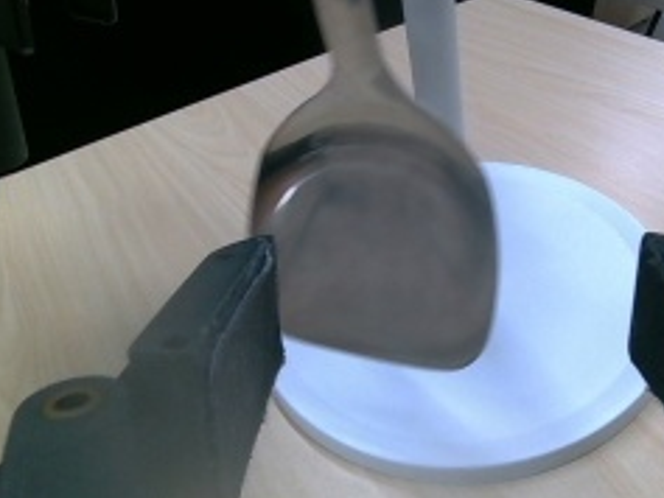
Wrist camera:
> The spot at (620, 365) is how far from the camera?
[A] 14.0cm
[B] 44.4cm
[C] 24.9cm
[C] 24.9cm
> Give the depth of the spot at (57, 289) relative to the camera.
[A] 38.9cm
[B] 128.6cm
[C] 70.7cm
[A] 38.9cm
> Camera distance of the spot at (651, 191)?
[A] 34.6cm
[B] 55.7cm
[C] 89.9cm
[D] 144.9cm
[A] 34.6cm
> Which sits in front relative to the camera, the spot at (567, 247) or the spot at (169, 186)?
[A] the spot at (169, 186)
[B] the spot at (567, 247)
[B] the spot at (567, 247)
> Estimate the distance between the camera and the spot at (654, 367).
[A] 5.7cm
[B] 8.8cm
[B] 8.8cm
> Depth reading at the spot at (533, 451)?
[A] 8.3cm
[B] 11.6cm
[C] 22.9cm
[D] 16.3cm
[C] 22.9cm
